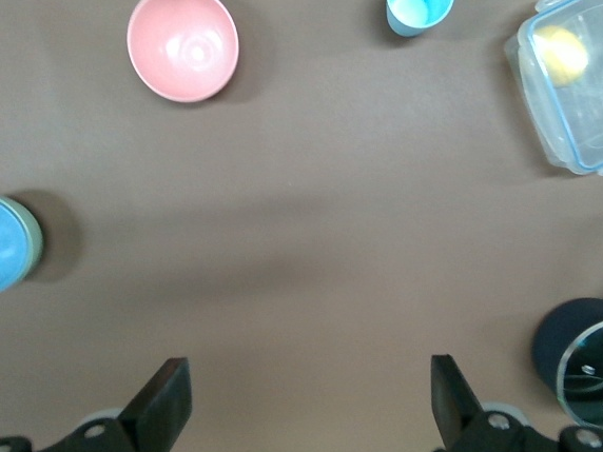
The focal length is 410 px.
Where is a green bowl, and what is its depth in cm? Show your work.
Pixel: (38, 244)
Endpoints: (21, 204), (21, 279)
Size in the image = 279 - 204 = 75 px
Actual size ≈ 10.2 cm
Depth = focal length * actual size / size in the image = 410 * 10.2 / 75 = 55.8 cm
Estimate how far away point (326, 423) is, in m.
0.65
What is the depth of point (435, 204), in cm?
58.4
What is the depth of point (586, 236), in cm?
59.3
